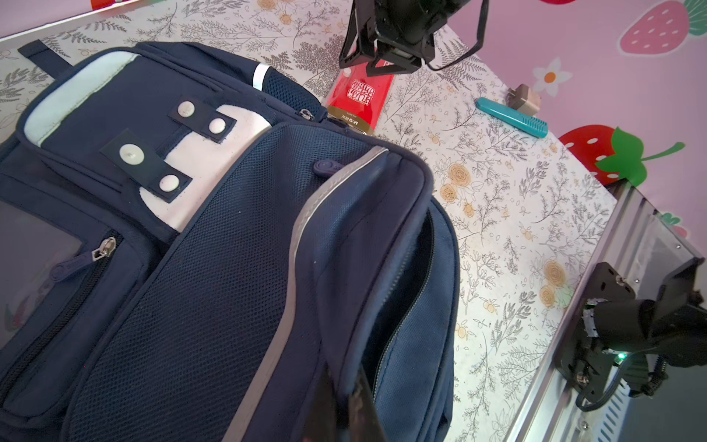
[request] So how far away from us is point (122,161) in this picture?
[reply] Roughly 19.2 cm
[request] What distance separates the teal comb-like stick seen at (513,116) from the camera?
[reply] Roughly 43.8 cm
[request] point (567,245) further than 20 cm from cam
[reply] Yep
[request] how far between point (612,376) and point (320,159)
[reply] Roughly 48.2 cm
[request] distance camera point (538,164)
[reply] Roughly 43.7 cm
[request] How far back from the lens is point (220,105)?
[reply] Roughly 22.3 cm
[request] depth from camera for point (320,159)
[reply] Roughly 19.2 cm
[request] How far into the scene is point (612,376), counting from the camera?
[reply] Roughly 34.0 cm
